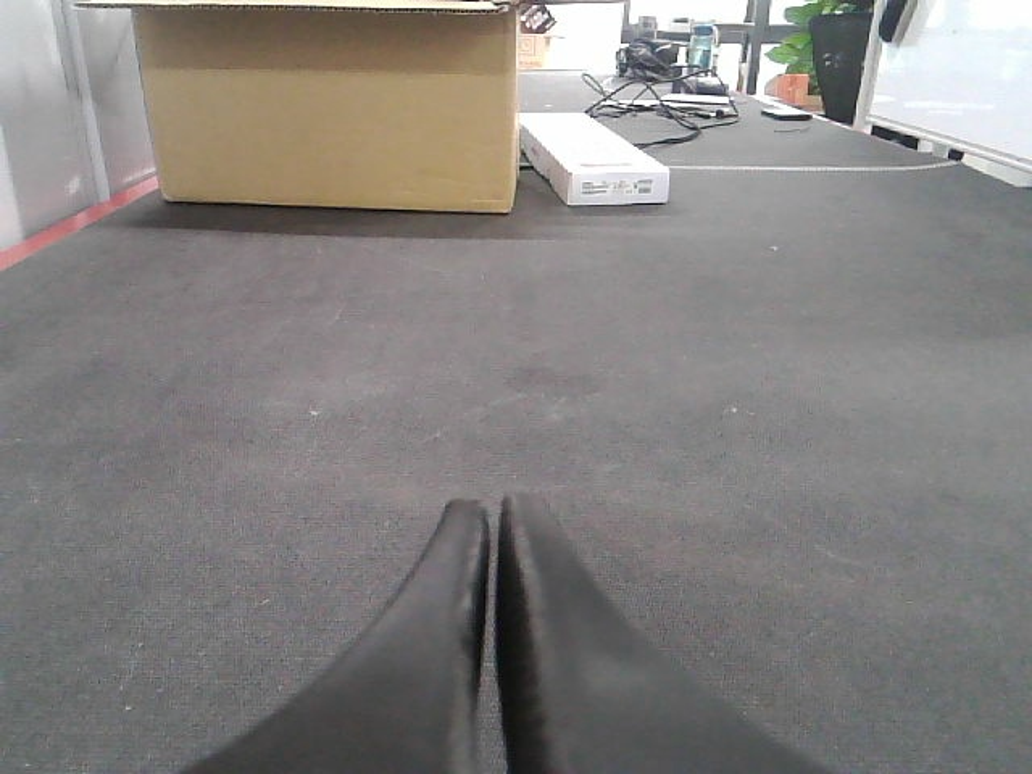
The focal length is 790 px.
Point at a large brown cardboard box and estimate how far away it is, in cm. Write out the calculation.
Pixel: (326, 105)
Opposite edges: (145, 107), (516, 107)
Span in the image = 516 - 145 = 371 px
True span ≈ 45.0 cm
Distance from the camera = focal length · true span / span in the image = 790 · 45.0 / 371 = 95.8 cm
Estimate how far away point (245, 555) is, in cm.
38.9
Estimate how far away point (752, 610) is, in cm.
35.7
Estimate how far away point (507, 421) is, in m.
0.51
